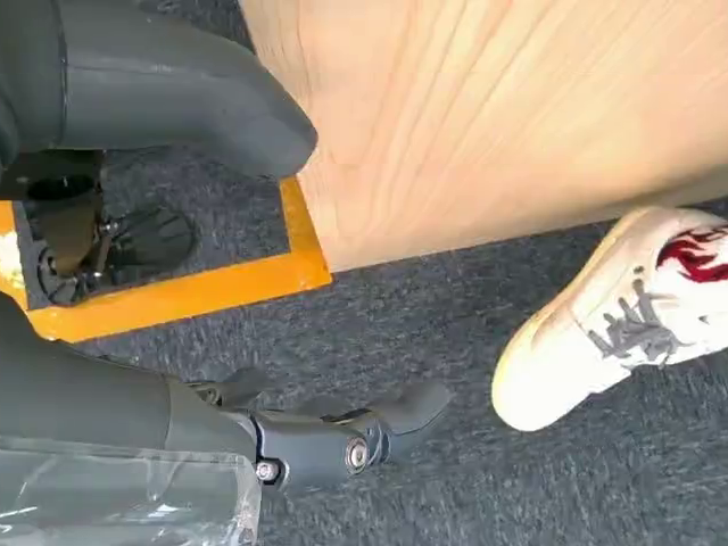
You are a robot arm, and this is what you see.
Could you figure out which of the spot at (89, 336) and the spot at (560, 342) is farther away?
The spot at (89, 336)
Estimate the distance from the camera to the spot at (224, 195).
30.4 inches
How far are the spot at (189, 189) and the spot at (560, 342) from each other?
23.0 inches
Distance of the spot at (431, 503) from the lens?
27.6 inches
